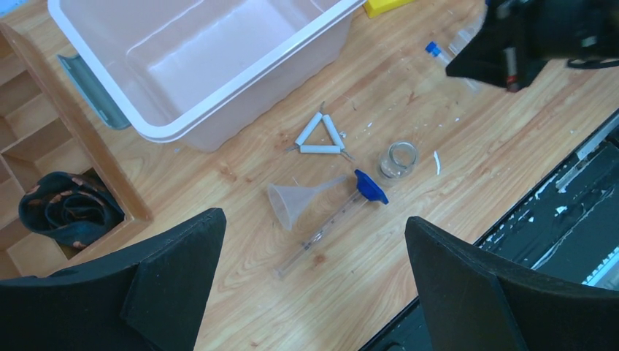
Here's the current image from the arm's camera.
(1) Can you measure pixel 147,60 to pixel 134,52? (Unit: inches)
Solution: 0.9
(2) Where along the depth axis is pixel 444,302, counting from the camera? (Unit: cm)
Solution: 10.2
